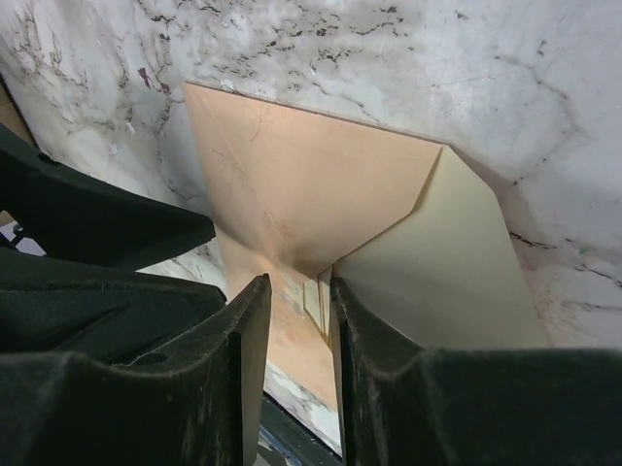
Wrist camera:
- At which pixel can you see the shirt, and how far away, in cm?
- no shirt in this image
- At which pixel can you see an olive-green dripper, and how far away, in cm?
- olive-green dripper not visible
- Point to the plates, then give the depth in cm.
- not visible
- What distance is the envelope @ (x=292, y=164) from the robot's fingertips in cm? No need to be exact.
- 5 centimeters
